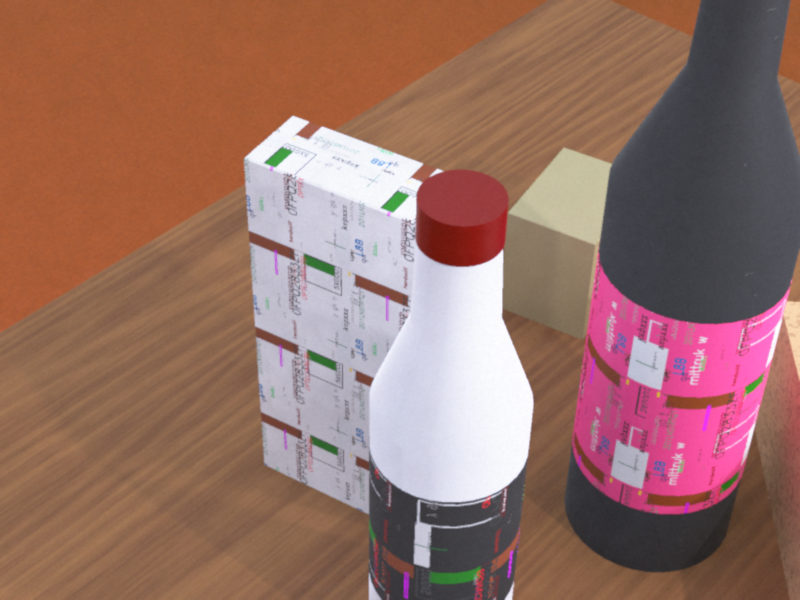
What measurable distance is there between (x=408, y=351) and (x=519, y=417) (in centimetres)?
4.8

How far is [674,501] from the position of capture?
623 millimetres

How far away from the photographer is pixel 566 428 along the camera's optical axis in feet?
2.361

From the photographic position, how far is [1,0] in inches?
107.23

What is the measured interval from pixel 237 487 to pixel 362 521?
0.062m

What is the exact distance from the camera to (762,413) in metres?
0.706

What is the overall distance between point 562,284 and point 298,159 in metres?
0.217

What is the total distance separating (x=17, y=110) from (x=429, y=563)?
6.737 ft

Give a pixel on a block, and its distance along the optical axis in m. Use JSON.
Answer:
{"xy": [556, 243], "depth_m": 0.736}

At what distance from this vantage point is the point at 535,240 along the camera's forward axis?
0.742 m

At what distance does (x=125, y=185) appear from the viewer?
231.4 cm

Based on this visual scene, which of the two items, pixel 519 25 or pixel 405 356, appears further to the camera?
pixel 519 25

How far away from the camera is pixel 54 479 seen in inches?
27.16

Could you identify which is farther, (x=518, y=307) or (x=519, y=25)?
(x=519, y=25)

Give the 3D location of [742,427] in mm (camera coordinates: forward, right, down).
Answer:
(607, 141, 52)

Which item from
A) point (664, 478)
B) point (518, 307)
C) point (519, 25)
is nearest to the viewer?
point (664, 478)

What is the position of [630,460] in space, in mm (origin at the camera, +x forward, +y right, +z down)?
(614, 96, 67)

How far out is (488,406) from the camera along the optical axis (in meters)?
0.514
